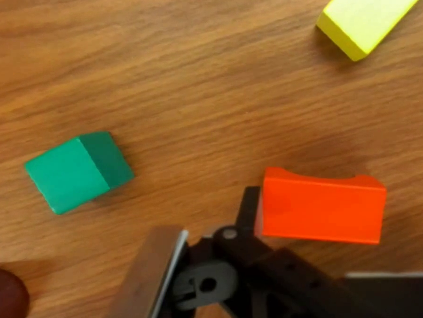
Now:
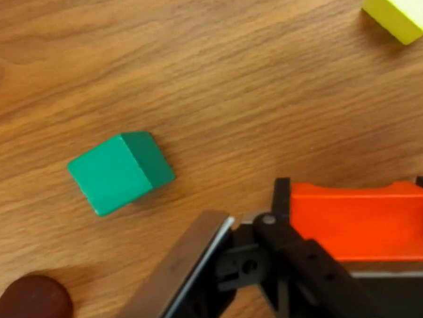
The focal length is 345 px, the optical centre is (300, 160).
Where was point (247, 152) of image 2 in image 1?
[205, 154]
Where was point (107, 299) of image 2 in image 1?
[65, 291]
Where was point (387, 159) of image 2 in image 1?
[334, 165]
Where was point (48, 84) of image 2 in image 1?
[5, 81]
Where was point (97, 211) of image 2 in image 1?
[54, 209]
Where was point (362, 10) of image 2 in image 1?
[316, 26]
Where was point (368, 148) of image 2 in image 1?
[318, 154]
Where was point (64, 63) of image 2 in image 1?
[22, 61]
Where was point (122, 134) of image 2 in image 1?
[81, 136]
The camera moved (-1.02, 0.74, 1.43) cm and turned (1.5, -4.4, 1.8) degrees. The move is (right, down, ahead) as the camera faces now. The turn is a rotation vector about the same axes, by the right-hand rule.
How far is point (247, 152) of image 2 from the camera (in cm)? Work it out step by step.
Same point in image 1: (205, 154)
Lens distortion: small
Without the rotation = (205, 154) rotated by (-1.5, 4.4, -1.8) degrees = (233, 166)
Shift in x = 233 - 247 = -14 px
Pixels from centre = 233 - 300 = -67 px
Depth = (focal length · move right - pixels from centre · move ahead) / shift = (345 · (-1.02) - (-67) · 1.43) / (-14) = (-351.9 - (-95.81)) / (-14) = -256.09 / (-14) = 18.3 cm
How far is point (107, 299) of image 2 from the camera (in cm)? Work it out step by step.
Same point in image 1: (65, 291)
Lens distortion: small
Without the rotation = (65, 291) rotated by (-1.5, 4.4, -1.8) degrees = (104, 302)
Shift in x = 104 - 107 = -3 px, too small to triangulate
Depth by eye ≈ 19.5 cm
